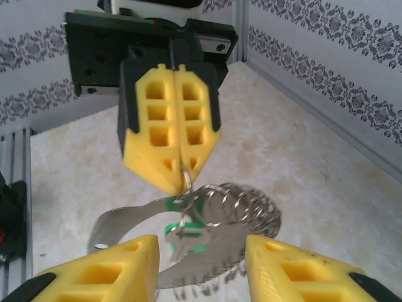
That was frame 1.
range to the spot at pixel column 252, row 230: 0.126 m
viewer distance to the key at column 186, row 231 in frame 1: 0.125 m
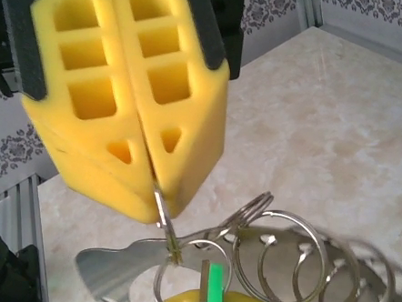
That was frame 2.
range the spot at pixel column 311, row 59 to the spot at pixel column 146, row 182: 0.722 m
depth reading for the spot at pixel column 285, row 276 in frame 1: 0.062 m
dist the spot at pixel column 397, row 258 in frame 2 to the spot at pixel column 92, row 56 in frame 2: 0.420 m
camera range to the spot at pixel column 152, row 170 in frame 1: 0.124 m
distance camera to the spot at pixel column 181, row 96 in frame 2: 0.098 m
